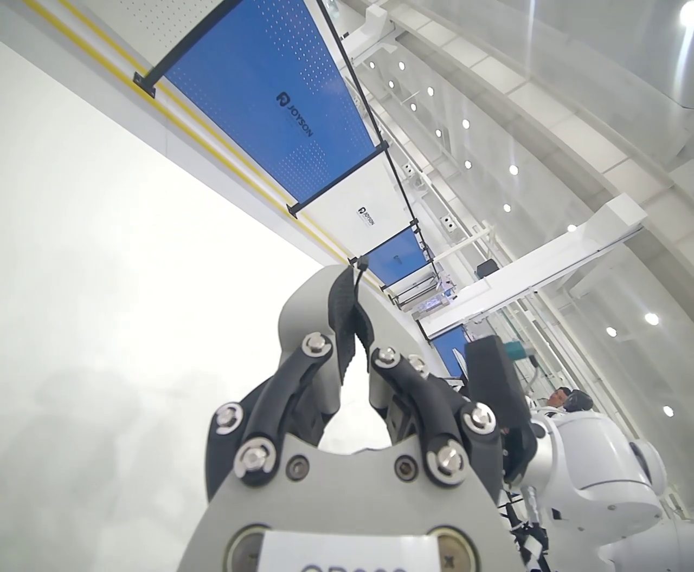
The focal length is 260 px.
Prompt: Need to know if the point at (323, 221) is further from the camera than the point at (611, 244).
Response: No.

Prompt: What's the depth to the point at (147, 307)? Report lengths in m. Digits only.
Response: 0.23

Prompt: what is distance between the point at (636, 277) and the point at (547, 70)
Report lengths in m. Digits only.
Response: 3.70

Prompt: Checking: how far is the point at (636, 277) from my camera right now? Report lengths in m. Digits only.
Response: 3.81

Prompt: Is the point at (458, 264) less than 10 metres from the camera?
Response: Yes.

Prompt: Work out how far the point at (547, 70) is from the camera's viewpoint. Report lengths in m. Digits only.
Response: 3.93

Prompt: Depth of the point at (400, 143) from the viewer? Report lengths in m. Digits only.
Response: 6.50

